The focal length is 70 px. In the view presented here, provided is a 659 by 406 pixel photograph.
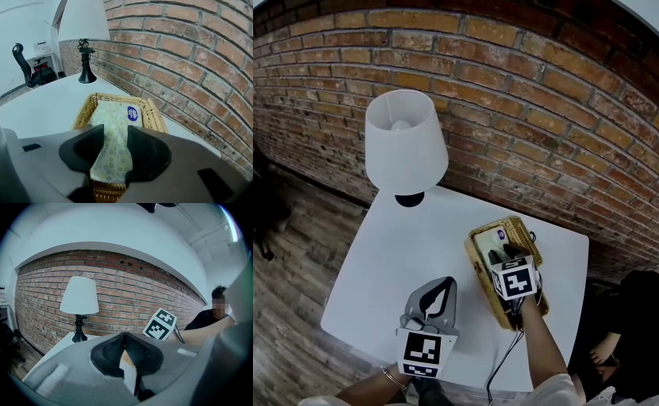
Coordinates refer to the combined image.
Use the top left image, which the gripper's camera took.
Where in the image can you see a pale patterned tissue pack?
(115, 122)

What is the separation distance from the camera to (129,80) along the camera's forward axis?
1.212ft

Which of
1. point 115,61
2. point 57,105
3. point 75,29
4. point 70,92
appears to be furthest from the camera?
point 115,61

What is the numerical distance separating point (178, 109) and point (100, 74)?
0.510m

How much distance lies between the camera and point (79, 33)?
13.1 cm

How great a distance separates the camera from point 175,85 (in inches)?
9.85

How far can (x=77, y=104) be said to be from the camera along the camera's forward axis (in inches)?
8.95

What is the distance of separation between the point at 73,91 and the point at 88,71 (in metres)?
0.123

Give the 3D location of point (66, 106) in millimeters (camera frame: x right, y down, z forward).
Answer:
(-202, 24, 208)

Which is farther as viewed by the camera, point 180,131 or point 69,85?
point 69,85

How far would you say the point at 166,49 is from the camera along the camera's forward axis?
0.671 feet

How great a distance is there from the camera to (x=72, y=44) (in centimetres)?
59.7

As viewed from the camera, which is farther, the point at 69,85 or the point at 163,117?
the point at 69,85

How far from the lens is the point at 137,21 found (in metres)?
0.192

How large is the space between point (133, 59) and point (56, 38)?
2.324 m

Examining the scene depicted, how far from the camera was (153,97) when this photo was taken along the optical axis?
1.088 ft

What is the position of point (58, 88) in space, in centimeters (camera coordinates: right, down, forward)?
(-31.0, -5.0, 25.6)

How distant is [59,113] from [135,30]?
1.363 feet
